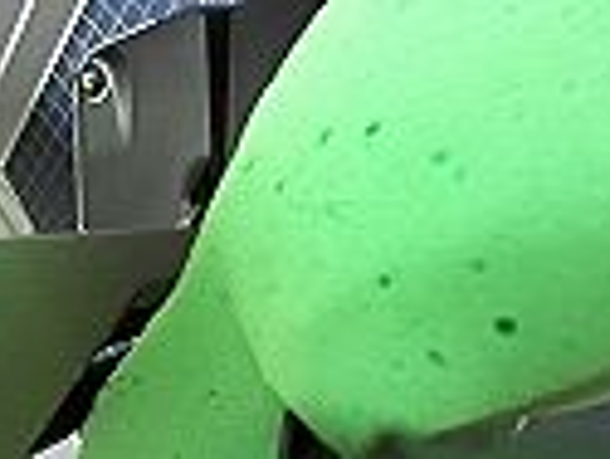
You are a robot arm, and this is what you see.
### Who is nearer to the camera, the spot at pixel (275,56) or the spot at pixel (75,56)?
The spot at pixel (275,56)

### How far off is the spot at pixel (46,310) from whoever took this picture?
12.2 cm

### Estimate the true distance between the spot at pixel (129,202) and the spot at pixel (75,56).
56.3 cm

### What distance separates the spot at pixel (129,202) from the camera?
53.0 cm

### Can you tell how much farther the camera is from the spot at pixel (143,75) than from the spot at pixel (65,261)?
39.0 cm

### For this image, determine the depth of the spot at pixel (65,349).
12.6 cm

